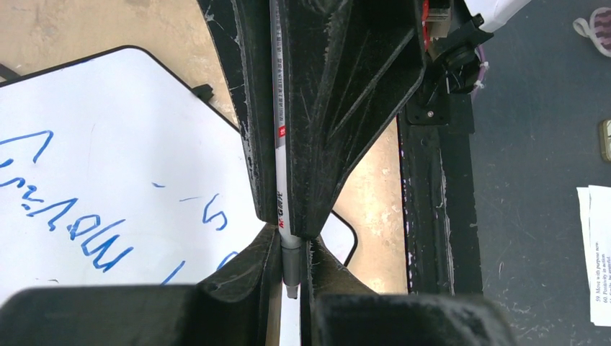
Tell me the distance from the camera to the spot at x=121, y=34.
0.461 m.

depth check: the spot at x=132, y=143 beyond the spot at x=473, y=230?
No.

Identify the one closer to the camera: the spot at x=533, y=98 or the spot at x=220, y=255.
The spot at x=220, y=255.

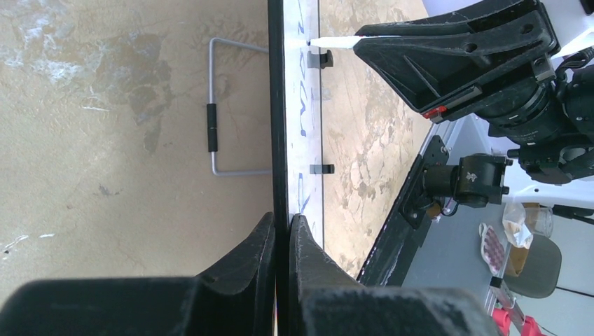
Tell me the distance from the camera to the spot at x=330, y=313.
0.032 m.

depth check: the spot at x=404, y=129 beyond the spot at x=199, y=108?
Yes.

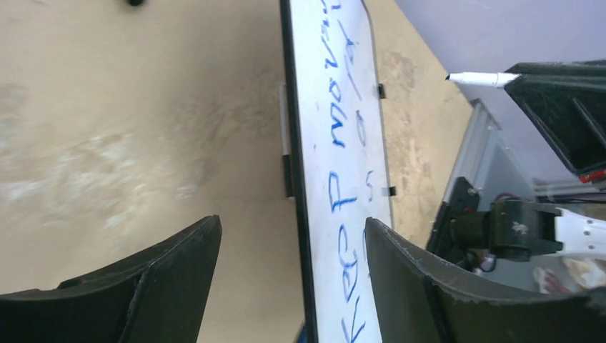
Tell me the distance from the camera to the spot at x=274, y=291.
0.352 m.

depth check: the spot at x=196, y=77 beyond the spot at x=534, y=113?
Yes.

